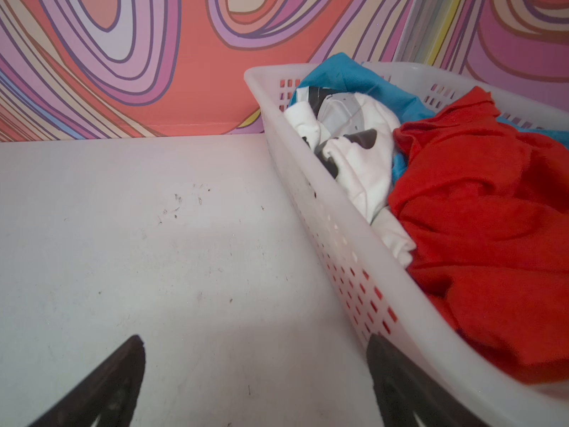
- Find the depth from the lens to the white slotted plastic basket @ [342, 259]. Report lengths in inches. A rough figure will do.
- 6in or so.
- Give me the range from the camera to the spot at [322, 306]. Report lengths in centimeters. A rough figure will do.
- Estimated at 20cm.
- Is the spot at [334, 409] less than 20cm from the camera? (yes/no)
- yes
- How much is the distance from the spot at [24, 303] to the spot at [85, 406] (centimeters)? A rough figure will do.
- That's roughly 19cm.
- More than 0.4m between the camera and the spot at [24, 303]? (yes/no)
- no
